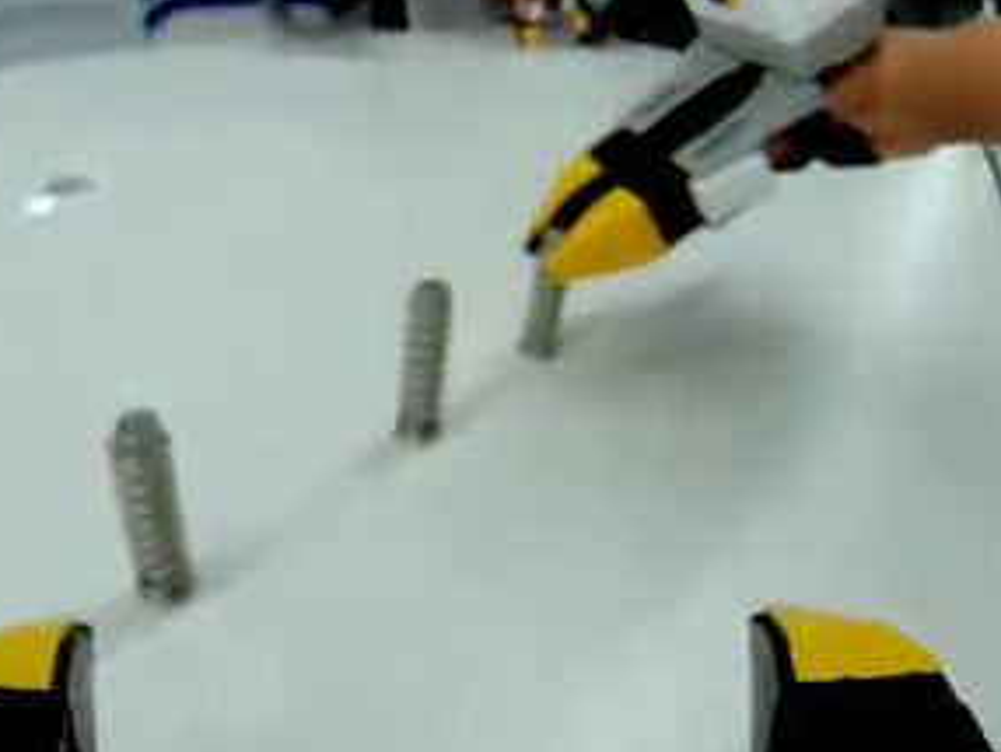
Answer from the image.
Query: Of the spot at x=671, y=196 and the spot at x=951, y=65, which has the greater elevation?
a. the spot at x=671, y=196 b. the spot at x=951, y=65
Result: b. the spot at x=951, y=65
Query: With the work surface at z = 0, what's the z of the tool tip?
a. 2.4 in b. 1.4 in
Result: a. 2.4 in
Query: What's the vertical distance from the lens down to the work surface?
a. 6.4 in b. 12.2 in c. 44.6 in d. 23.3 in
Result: a. 6.4 in
